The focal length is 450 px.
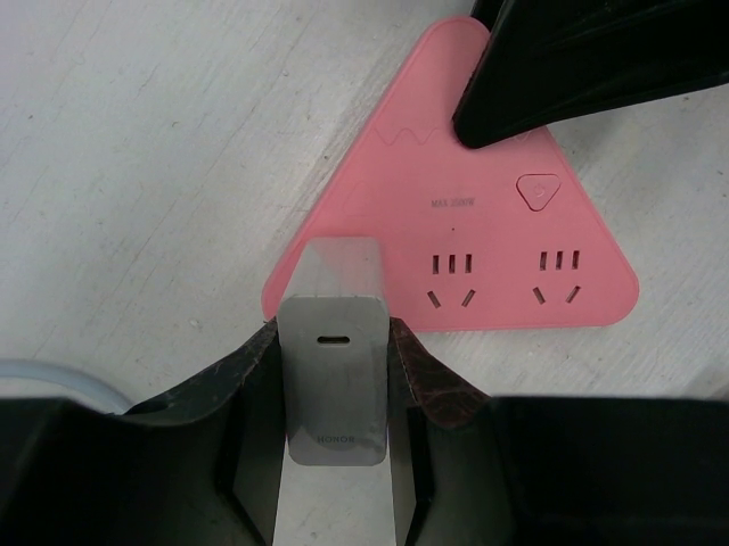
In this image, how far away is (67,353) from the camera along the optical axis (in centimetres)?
21.0

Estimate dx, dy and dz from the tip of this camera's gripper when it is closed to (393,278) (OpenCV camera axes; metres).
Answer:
(0.020, -0.016, 0.020)

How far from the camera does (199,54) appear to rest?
0.649ft

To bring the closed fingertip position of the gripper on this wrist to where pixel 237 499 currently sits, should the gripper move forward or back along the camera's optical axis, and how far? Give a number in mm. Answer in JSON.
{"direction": "back", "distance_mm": 69}

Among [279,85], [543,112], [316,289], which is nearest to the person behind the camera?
[316,289]

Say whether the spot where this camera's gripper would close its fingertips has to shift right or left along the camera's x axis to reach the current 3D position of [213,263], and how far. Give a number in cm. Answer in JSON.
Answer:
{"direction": "left", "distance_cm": 6.0}

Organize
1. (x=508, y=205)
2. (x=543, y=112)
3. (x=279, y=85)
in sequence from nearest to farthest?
(x=543, y=112) → (x=508, y=205) → (x=279, y=85)

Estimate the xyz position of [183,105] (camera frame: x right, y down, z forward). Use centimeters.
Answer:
(-7.7, -7.8, 20.0)

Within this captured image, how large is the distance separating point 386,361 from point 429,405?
1.68 inches

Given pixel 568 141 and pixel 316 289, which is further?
pixel 568 141

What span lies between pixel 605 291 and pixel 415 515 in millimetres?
140

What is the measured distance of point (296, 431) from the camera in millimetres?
124

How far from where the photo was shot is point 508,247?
16.8 cm

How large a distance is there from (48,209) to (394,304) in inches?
6.51

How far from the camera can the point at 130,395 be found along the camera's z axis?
0.696 feet

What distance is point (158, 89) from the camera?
0.654 ft

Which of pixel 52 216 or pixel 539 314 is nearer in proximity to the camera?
pixel 539 314

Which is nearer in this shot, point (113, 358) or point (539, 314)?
point (539, 314)

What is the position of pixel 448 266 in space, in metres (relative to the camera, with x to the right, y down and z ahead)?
(0.035, -0.004, 0.169)

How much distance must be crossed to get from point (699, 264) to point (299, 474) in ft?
0.703

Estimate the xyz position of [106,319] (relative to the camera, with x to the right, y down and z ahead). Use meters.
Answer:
(-0.117, 0.020, 0.209)

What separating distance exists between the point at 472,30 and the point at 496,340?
13.1 centimetres

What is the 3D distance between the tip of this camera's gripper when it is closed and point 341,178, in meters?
0.053

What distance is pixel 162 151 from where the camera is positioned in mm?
202

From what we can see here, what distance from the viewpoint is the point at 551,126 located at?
0.201 metres

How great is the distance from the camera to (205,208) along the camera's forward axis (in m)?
0.204

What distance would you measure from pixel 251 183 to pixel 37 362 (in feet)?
0.437
